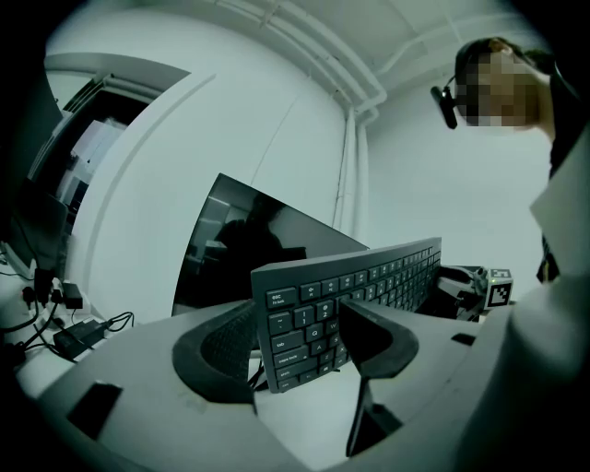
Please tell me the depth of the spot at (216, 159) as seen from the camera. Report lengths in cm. around 46.4 centimeters
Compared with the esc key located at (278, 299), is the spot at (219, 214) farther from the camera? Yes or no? yes
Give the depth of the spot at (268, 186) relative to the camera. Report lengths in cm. around 59.9 centimeters
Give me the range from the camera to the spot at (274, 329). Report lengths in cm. around 8.3 centimeters
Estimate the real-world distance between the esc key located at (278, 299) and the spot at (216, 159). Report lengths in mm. around 597 millimeters
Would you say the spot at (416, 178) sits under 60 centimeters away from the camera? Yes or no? no
